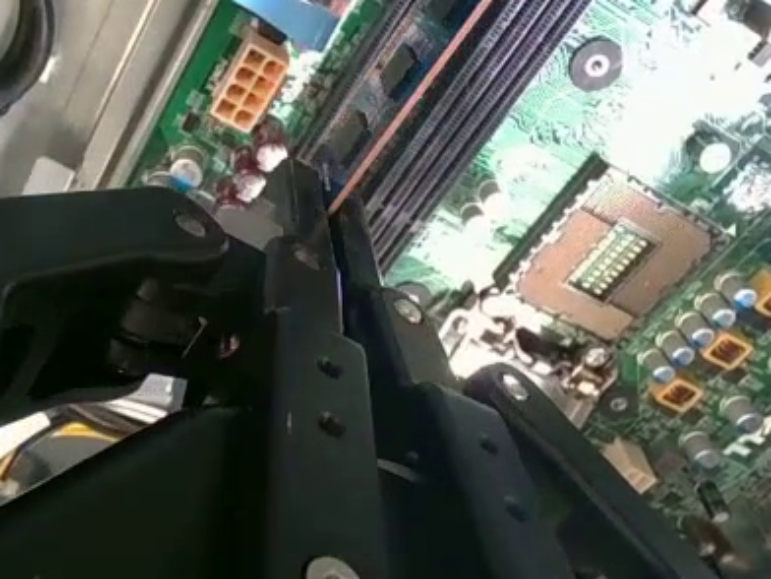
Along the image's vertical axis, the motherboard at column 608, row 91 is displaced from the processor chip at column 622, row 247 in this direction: up.
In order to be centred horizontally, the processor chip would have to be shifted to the left.
